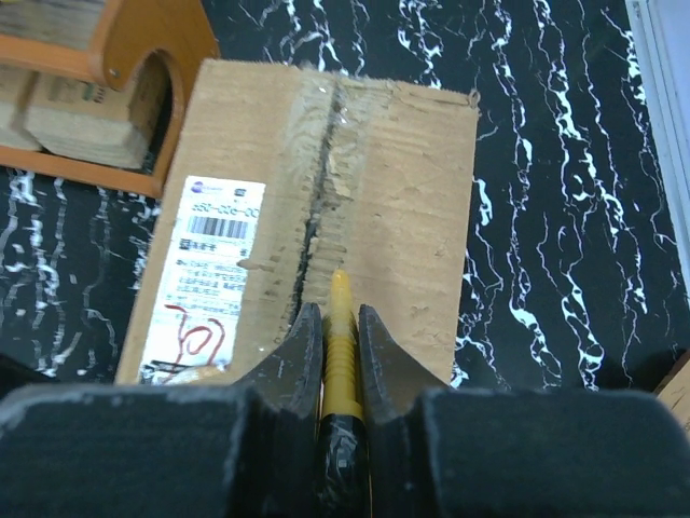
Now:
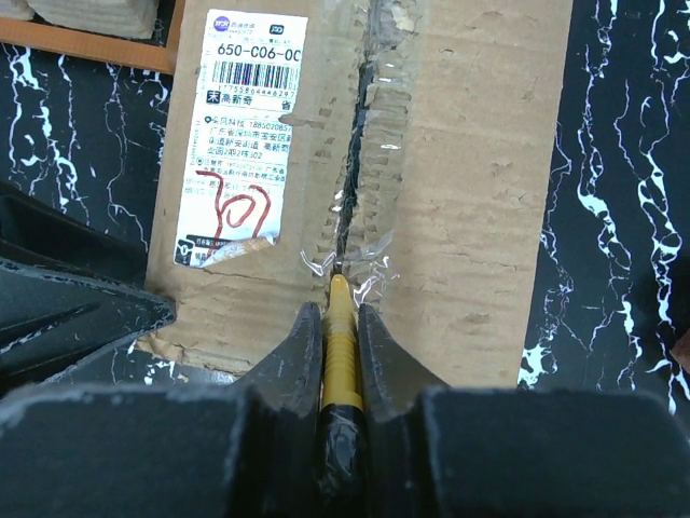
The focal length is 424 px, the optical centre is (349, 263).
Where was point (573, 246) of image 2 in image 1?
[508, 355]
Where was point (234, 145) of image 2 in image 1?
[198, 284]
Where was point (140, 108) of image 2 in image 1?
[124, 224]
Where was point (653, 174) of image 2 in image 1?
[573, 291]
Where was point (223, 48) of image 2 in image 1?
[197, 205]
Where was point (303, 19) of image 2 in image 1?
[261, 185]
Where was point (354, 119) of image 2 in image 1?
[299, 264]
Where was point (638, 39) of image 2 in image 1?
[551, 180]
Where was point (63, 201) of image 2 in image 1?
[39, 305]
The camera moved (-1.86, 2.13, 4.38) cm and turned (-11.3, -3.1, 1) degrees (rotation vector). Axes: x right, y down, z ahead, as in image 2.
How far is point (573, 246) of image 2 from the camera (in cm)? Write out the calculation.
Same point in image 1: (508, 355)
Lens distortion: small
Without the rotation = (508, 355) rotated by (11.3, 3.1, -1) degrees = (532, 268)
Shift in x = 532 - 573 = -41 px
Pixels from centre = 532 - 349 = 183 px
Depth = (focal length · move right - pixels from centre · move ahead) / shift = (424 · (-1.86) - 183 · 4.38) / (-41) = (-788.64 - 801.54) / (-41) = -1590.18 / (-41) = 38.8 cm
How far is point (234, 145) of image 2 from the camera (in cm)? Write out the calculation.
Same point in image 1: (198, 284)
Lens distortion: small
Without the rotation = (198, 284) rotated by (11.3, 3.1, -1) degrees = (222, 203)
Shift in y = 203 - 145 = 58 px
Pixels from centre = 203 - 263 = -60 px
Depth = (focal length · move down - pixels from centre · move ahead) / shift = (424 · 2.13 - (-60) · 4.38) / 58 = (903.12 - (-262.8)) / 58 = 1165.92 / 58 = 20.1 cm
